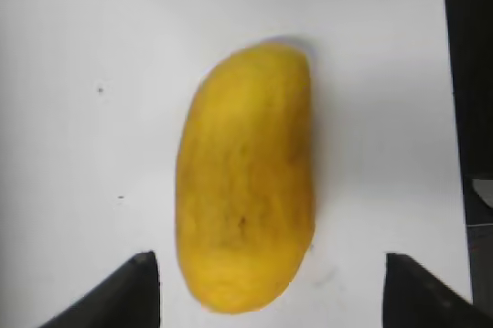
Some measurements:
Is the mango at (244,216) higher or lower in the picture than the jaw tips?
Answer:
In the picture, the mango at (244,216) appears higher than the jaw tips.
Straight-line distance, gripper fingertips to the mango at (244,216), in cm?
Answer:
Looks like 7.2 cm.
